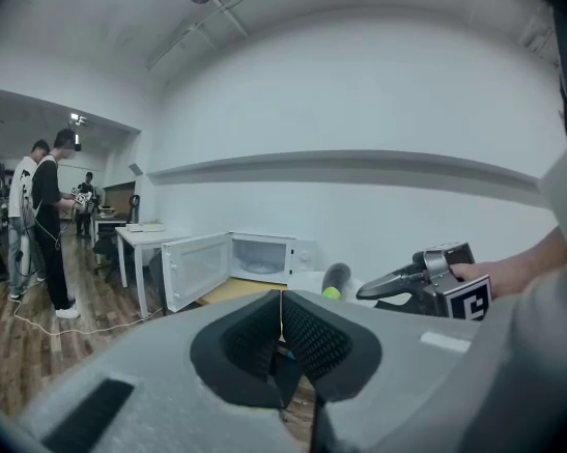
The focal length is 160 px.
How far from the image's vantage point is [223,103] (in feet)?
3.73

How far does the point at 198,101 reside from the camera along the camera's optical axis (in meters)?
1.29

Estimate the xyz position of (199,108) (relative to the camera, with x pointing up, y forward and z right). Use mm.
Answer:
(1244, 1274, -892)

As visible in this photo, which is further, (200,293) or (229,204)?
(229,204)

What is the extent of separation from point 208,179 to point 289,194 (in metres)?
0.88

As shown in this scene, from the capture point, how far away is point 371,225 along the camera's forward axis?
0.90m

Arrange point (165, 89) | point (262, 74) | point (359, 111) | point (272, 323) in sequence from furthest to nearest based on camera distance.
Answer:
point (165, 89), point (262, 74), point (359, 111), point (272, 323)

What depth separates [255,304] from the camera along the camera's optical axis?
3.51 inches

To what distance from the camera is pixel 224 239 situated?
0.73m

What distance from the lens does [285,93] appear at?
90.4cm

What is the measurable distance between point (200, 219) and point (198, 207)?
124 mm

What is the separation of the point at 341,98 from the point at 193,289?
128.5 cm

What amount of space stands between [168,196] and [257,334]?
2258 millimetres

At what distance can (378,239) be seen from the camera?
2.900 feet

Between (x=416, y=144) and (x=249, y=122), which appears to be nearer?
(x=416, y=144)

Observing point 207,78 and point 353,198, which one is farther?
point 207,78

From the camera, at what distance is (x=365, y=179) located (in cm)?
89.8

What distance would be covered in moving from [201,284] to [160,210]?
189.1 cm

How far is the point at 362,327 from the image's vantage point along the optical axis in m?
0.06

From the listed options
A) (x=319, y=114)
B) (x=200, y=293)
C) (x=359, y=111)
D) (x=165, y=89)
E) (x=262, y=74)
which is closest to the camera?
(x=200, y=293)

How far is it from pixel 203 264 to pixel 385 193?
3.466 ft

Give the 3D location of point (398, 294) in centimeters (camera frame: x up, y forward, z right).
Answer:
(-10.0, 18.8, 16.4)

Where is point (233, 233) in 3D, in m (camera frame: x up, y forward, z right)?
(-0.039, 0.783, -0.255)
